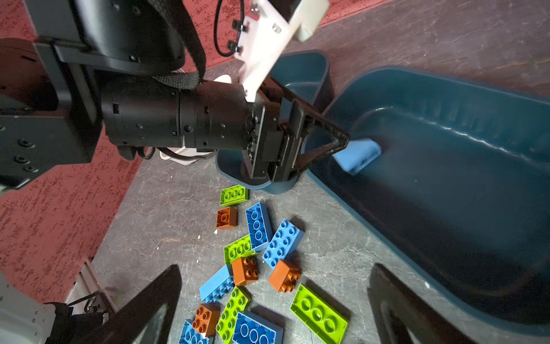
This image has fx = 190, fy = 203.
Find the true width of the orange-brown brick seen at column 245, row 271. 3.6 cm.
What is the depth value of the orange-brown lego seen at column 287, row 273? 24.3 cm.
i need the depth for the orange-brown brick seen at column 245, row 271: 28.1 cm.
